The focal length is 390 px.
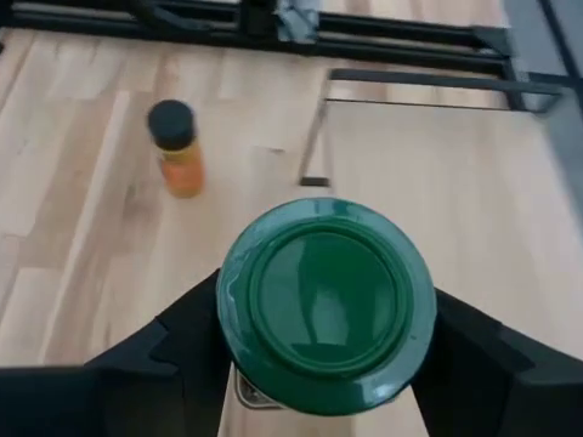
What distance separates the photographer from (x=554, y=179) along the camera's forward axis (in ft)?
1.086

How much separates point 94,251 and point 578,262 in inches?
17.23

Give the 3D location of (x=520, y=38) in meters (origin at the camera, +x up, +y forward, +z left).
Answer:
(0.820, 1.816, -1.040)

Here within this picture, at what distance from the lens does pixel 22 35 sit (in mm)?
536

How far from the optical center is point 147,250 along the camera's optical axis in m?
0.417

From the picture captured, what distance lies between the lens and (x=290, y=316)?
0.247ft

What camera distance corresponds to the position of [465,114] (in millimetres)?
353

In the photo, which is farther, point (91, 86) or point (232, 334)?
point (91, 86)

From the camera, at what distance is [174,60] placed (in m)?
0.545

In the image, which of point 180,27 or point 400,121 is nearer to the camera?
point 400,121

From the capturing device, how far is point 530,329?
269 millimetres

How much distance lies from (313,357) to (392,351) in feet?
0.049

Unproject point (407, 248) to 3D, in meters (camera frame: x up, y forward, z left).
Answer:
(-0.006, 0.082, -0.024)

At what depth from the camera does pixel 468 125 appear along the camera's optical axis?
1.140 feet

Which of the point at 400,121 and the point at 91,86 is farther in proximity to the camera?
the point at 91,86

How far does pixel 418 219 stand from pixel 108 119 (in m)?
0.397

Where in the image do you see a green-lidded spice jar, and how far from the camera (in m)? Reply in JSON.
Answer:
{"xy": [326, 305], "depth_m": 0.076}

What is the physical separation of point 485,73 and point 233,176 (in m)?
0.414
